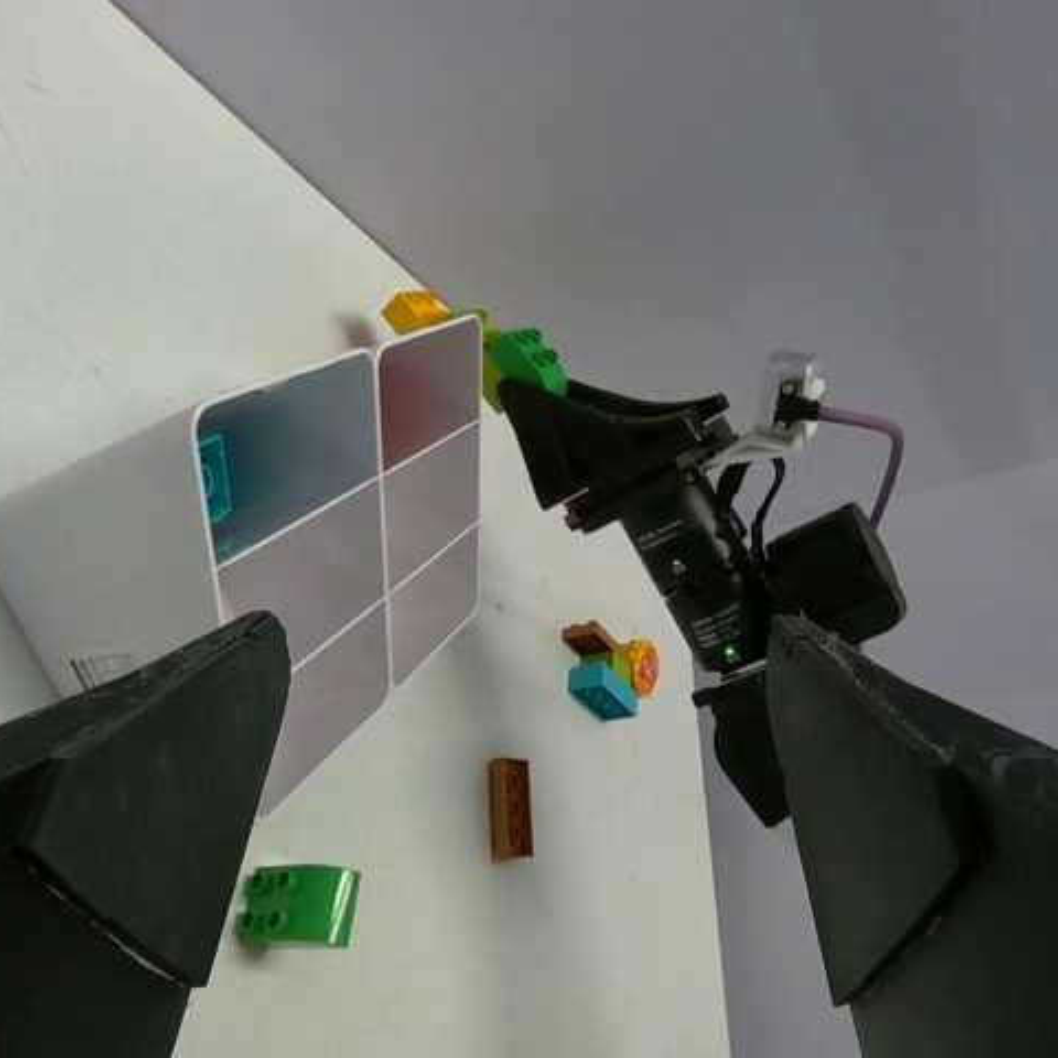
Edge to edge, the green brick near (298, 902) spans 1.3 inches.
The real-world length of the green brick near (298, 902) comes to approximately 1.9 inches.
